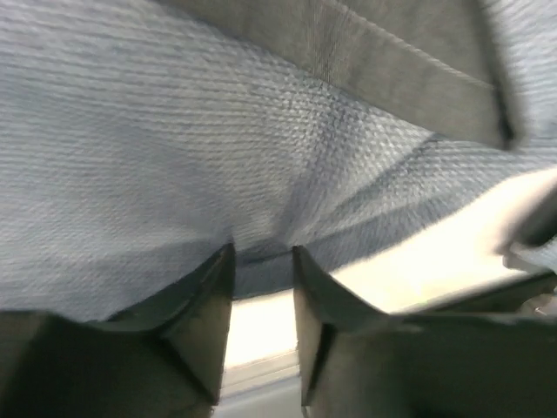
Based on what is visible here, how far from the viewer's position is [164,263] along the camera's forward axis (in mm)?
145

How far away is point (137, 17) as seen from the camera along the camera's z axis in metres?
0.09

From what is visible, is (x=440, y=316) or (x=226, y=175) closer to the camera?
(x=440, y=316)

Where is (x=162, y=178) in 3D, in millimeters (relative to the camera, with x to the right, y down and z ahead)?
(-39, -12, 117)

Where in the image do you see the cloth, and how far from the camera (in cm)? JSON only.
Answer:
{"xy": [218, 131], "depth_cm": 11.0}

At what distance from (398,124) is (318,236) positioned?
2.47 inches

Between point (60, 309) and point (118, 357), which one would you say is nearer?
point (118, 357)

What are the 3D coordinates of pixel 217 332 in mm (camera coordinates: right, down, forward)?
(-18, 35, 101)

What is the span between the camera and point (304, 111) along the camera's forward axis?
0.12 meters

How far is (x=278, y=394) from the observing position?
1.092ft

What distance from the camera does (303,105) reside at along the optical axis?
0.12 meters

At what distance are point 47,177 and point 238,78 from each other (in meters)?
0.07

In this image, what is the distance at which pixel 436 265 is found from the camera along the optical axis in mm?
226

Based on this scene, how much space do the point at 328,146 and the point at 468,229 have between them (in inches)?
5.08

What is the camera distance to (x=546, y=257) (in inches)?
8.61

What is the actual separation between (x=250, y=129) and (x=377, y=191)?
0.206 feet

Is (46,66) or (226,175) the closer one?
(46,66)

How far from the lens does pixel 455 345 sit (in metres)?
0.03
